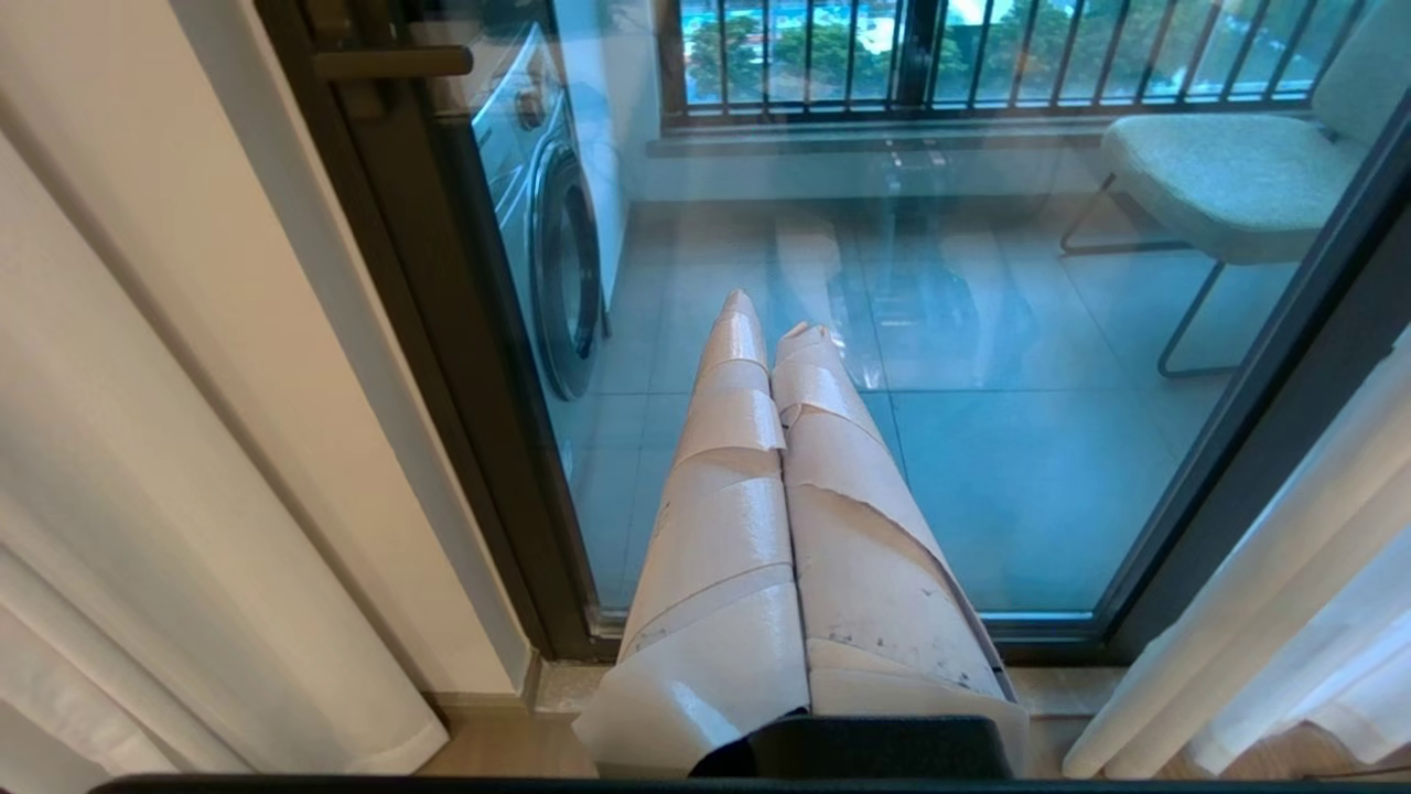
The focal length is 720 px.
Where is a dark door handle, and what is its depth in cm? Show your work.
Location: (392, 63)
Endpoints: (314, 66), (473, 61)
Apparent size = sqrt((473 - 314)^2 + (66 - 61)^2) = 159 px
Actual size: about 12.2 cm
Distance from the camera = focal length * actual size / apparent size = 720 * 12.2 / 159 = 55.2 cm
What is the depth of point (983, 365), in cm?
82.3
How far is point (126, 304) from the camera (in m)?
0.59
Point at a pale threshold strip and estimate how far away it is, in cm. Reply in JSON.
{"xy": [557, 684], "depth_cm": 122.3}
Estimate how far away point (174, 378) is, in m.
0.64
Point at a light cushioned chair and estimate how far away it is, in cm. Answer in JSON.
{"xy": [1223, 176], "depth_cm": 64.8}
